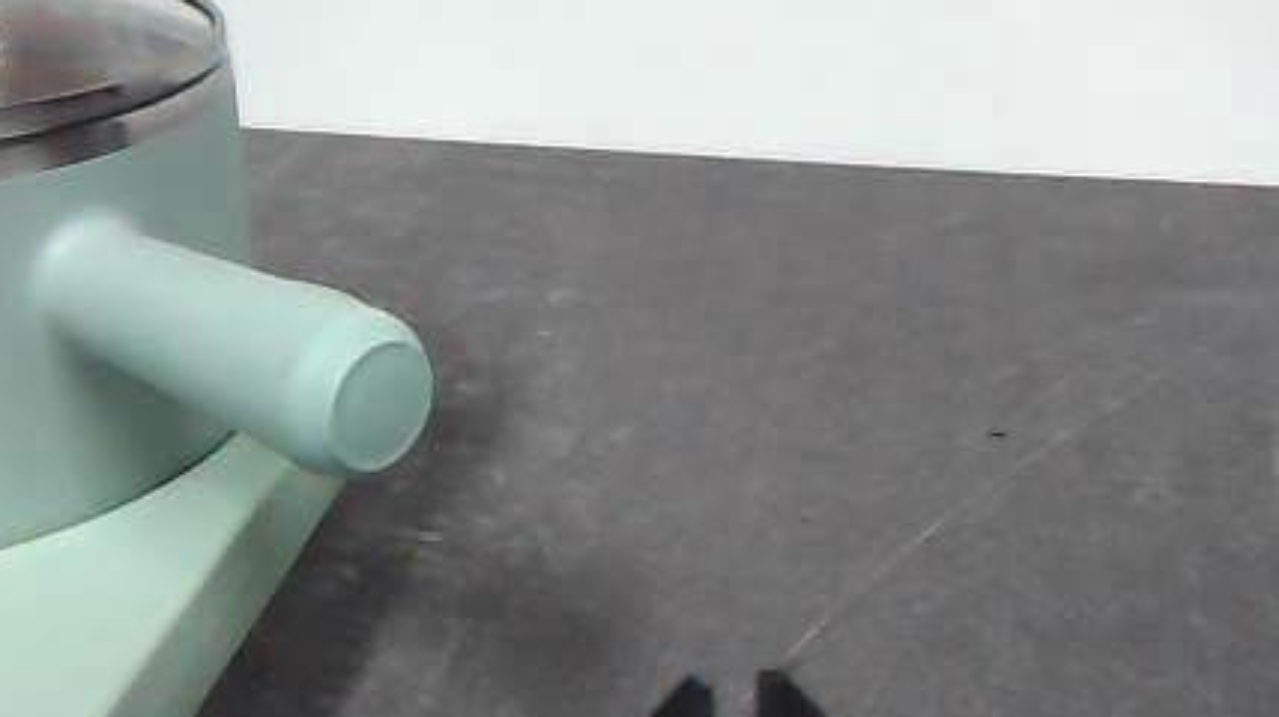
[request] How about the nudged handle at (291, 359), does it exceed 40 mm across?
[reply] no
[request] How far is the nudged handle at (291, 359) from me, looking through this camera?
[reply] 234 mm
[request] What is the depth value of the pot at (10, 315)?
[reply] 268 mm
